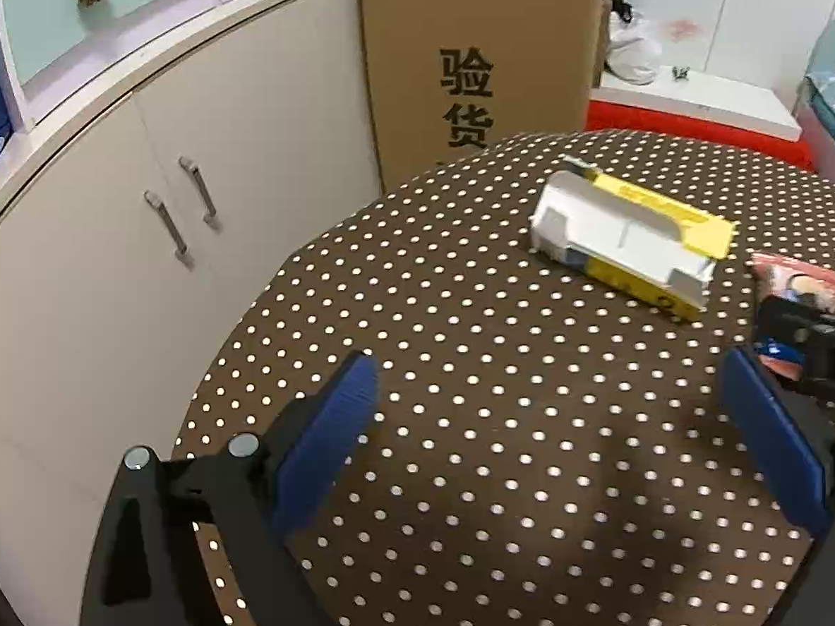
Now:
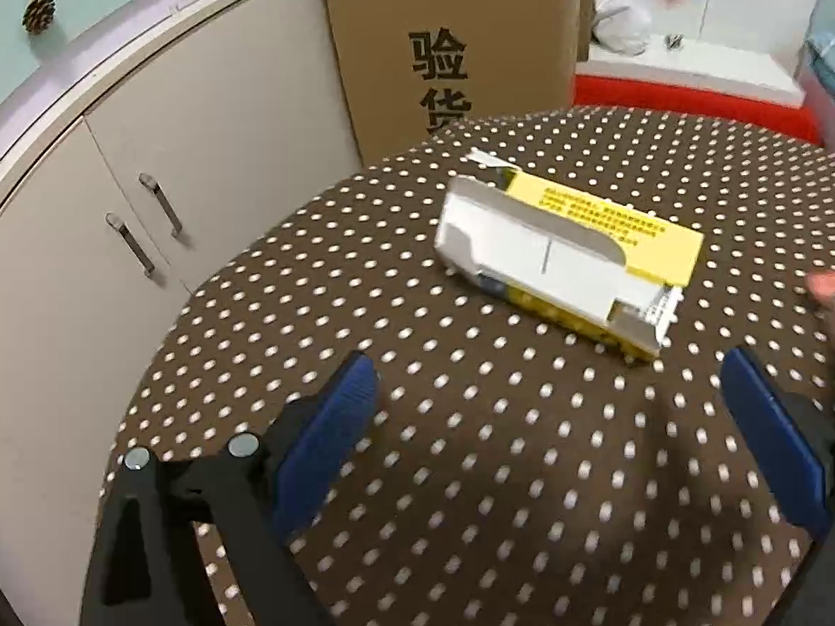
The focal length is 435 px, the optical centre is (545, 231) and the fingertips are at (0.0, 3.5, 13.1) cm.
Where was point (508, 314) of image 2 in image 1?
[583, 283]
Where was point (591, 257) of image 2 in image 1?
[658, 236]
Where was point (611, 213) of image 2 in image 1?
[670, 206]
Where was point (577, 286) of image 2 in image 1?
[645, 258]
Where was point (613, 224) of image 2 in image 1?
[672, 214]
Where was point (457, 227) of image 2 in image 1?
[556, 210]
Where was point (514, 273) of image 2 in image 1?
[597, 247]
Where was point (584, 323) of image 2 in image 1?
[647, 287]
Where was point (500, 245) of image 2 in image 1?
[588, 225]
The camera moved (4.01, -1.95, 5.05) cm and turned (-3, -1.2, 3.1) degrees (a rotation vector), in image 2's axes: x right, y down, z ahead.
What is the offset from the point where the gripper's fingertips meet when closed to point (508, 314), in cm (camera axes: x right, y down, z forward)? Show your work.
Same point in image 1: (583, 283)
Lens distortion: small
With the camera's turn undone = (583, 283) rotated by (3, 1.2, -3.1) degrees = (594, 258)
Shift in x = 594 - 508 = 86 px
Pixels from centre = 594 - 545 = 49 px
Depth = (focal length · move right - pixels from centre · move ahead) / shift = (435 · 4.01 - 49 · 5.05) / 86 = (1744.35 - 247.45) / 86 = 1496.9 / 86 = 17.4 cm
Right of the camera = (x - centre x) · depth / focal length = (508 - 545) · 17.4 / 435 = -1.5 cm
Down from the camera = (y - centre y) · depth / focal length = (314 - 231) · 17.4 / 435 = 3.3 cm
Offset = (right, down, depth) - fingertips = (-1.5, 3.3, 17.4) - (0.0, 3.5, 13.1) = (-1.5, -0.2, 4.3) cm
Between the fingers? no
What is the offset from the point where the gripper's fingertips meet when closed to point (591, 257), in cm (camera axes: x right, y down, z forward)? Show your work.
Same point in image 1: (658, 236)
Lens distortion: small
With the camera's turn undone = (658, 236) rotated by (3, 1.2, -3.1) degrees = (667, 207)
Shift in x = 667 - 591 = 76 px
Pixels from centre = 667 - 545 = 122 px
Depth = (focal length · move right - pixels from centre · move ahead) / shift = (435 · 4.01 - 122 · 5.05) / 76 = (1744.35 - 616.1) / 76 = 1128.25 / 76 = 14.8 cm
Right of the camera = (x - centre x) · depth / focal length = (591 - 545) · 14.8 / 435 = 1.6 cm
Down from the camera = (y - centre y) · depth / focal length = (257 - 231) · 14.8 / 435 = 0.9 cm
Offset = (right, down, depth) - fingertips = (1.6, 0.9, 14.8) - (0.0, 3.5, 13.1) = (1.6, -2.6, 1.7) cm
Between the fingers? no
